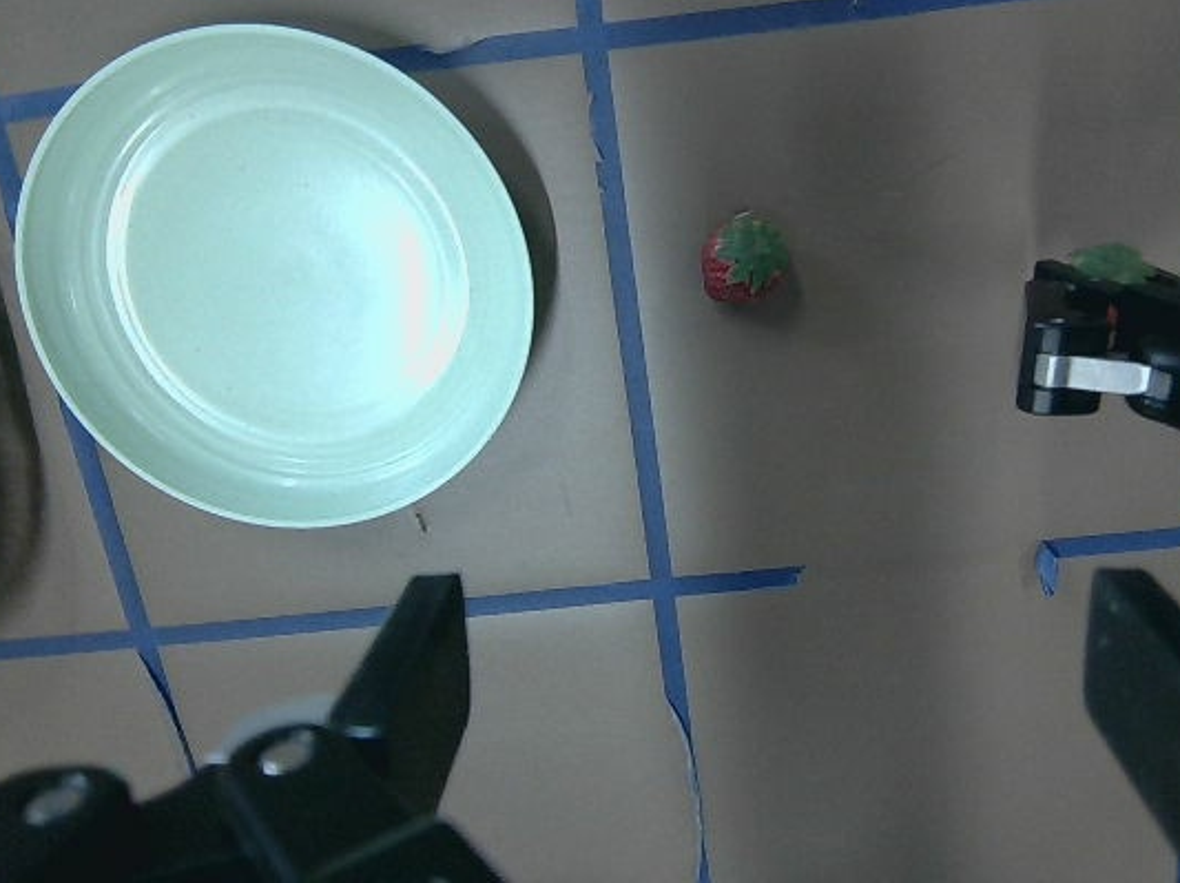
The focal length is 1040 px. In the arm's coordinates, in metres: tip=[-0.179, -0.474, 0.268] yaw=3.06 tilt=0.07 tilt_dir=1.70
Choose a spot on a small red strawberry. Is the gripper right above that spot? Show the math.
Small red strawberry: pixel (742, 257)
Where the gripper would land: (735, 281)
Gap right in the picture ≈ 0.003 m
Gap up in the picture ≈ 0.008 m
Picture right, in the arm's axes = (cos(yaw), sin(yaw)) = (cos(3.06), sin(3.06)) = (-0.997, 0.082)
Picture up, in the arm's axes = (-sin(yaw), cos(yaw)) = (-0.082, -0.997)
Move = gap right · picture right + gap up · picture up = 0.003 · (-0.997, 0.082) + 0.008 · (-0.082, -0.997) = (-0.004, -0.008) m
Target = tip + move = (-0.179, -0.474) + (-0.004, -0.008) = (-0.183, -0.482) m
Length of the move = √((-0.004)² + (-0.008)²) = 0.009 m
Lined up (within 0.02 m)? 0.009 < 0.02, so yes
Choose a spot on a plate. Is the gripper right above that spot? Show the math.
Plate: pixel (275, 291)
Where the gripper would land: (735, 281)
Gap right in the picture ≈ -0.182 m
Gap up in the picture ≈ -0.007 m
Picture right, in the arm's axes = (cos(yaw), sin(yaw)) = (cos(3.06), sin(3.06)) = (-0.997, 0.082)
Picture up, in the arm's axes = (-sin(yaw), cos(yaw)) = (-0.082, -0.997)
Move = gap right · picture right + gap up · picture up = -0.182 · (-0.997, 0.082) + (-0.007) · (-0.082, -0.997) = (0.182, -0.008) m
Target = tip + move = (-0.179, -0.474) + (0.182, -0.008) = (0.003, -0.482) m
Length of the move = √(0.182² + (-0.008)²) = 0.182 m
Lined up (within 0.02 m)? 0.182 ≥ 0.02, so no
